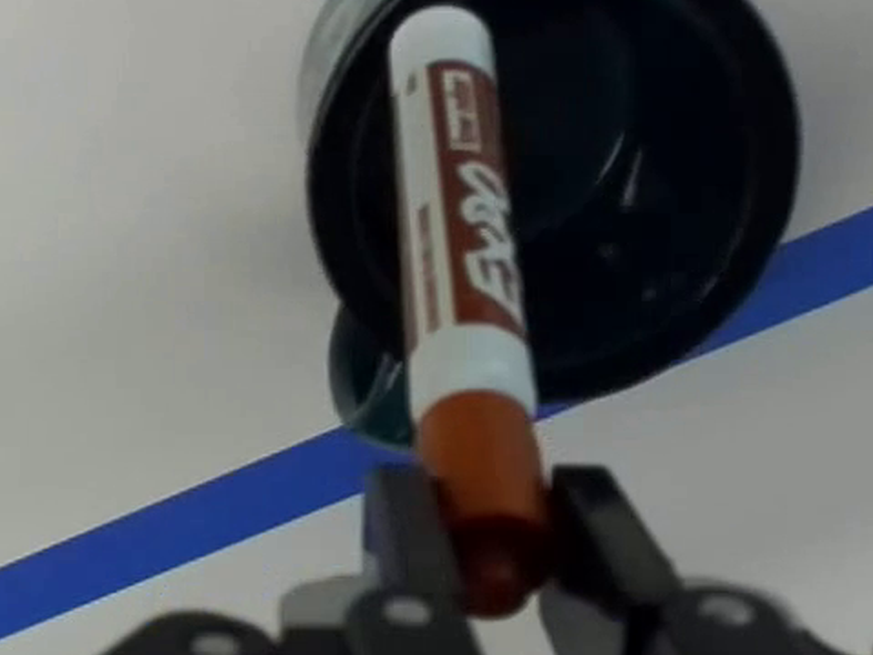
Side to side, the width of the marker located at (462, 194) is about 1.8 centimeters.
